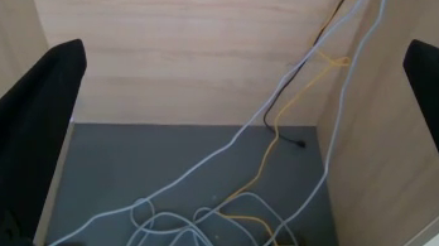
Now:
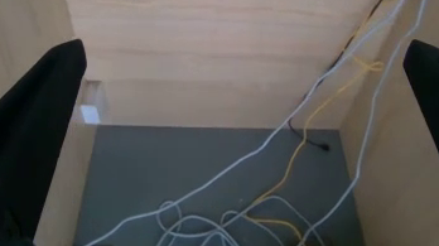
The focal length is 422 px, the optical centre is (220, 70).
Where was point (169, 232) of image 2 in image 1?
[142, 229]
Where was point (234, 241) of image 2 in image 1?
[205, 237]
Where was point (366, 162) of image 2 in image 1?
[338, 157]
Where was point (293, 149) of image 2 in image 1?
[266, 146]
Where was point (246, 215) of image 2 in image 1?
[219, 211]
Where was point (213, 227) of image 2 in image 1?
[185, 224]
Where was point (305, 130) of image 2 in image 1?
[277, 127]
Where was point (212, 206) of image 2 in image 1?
[185, 202]
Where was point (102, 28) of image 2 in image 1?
[70, 25]
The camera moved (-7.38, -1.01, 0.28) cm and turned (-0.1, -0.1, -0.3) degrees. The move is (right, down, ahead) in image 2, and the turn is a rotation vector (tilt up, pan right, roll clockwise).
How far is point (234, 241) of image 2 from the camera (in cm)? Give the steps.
In image 1: (205, 237)
Lens distortion: small
Without the rotation = (205, 237) rotated by (0.1, 0.1, 0.3) degrees = (205, 236)
Parallax in x = 205 - 234 = -29 px
Pixels from centre = 205 - 220 = -15 px
Depth = (focal length × move right - pixels from centre × move ahead) / parallax = (422 × (-7.38) - (-15) × 0.28) / (-29) = (-3114.36 - (-4.2)) / (-29) = -3110.16 / (-29) = 107.2 cm
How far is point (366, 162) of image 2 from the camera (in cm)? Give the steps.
In image 1: (338, 157)
Lens distortion: small
Without the rotation = (338, 157) rotated by (0.1, 0.1, 0.3) degrees = (338, 157)
Parallax in x = 338 - 366 = -28 px
Pixels from centre = 338 - 220 = 118 px
Depth = (focal length × move right - pixels from centre × move ahead) / parallax = (422 × (-7.38) - 118 × 0.28) / (-28) = (-3114.36 - 33.04) / (-28) = -3147.4 / (-28) = 112.4 cm
